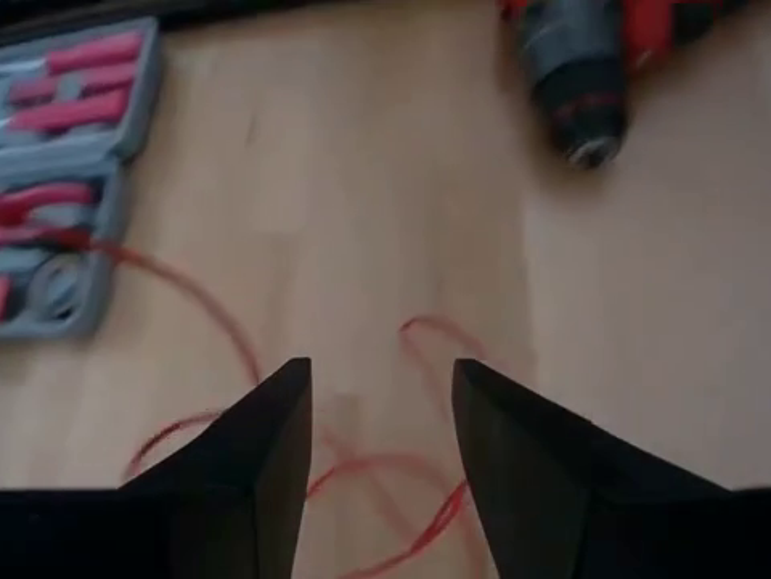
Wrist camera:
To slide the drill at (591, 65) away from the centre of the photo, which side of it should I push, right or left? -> Left
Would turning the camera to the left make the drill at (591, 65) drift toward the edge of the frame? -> Yes
